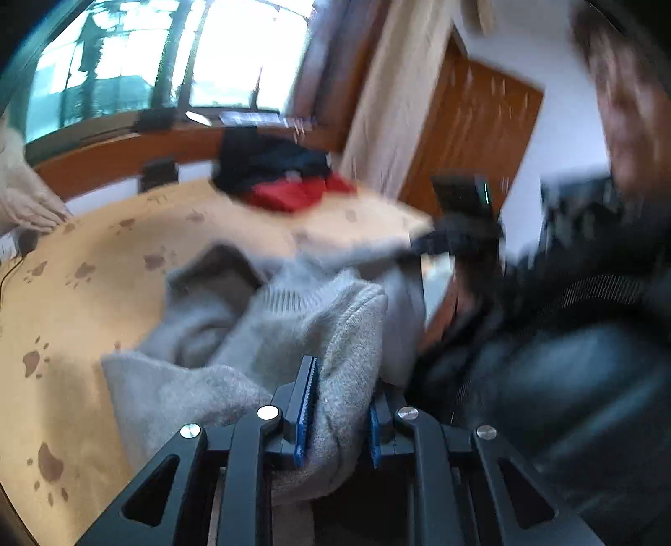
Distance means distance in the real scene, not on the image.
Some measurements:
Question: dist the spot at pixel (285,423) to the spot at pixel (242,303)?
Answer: 21.9 centimetres.

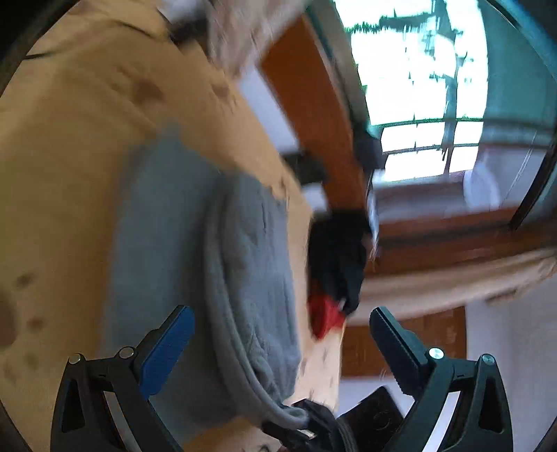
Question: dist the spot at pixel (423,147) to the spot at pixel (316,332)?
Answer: 259.7 centimetres.

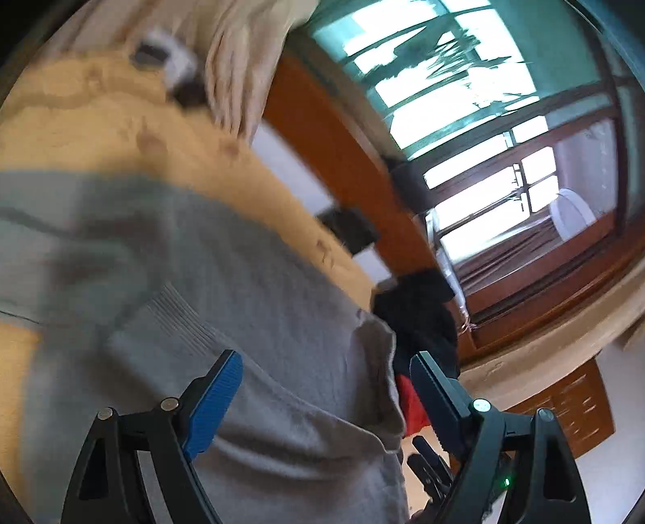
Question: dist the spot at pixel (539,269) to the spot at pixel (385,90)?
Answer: 98.4 centimetres.

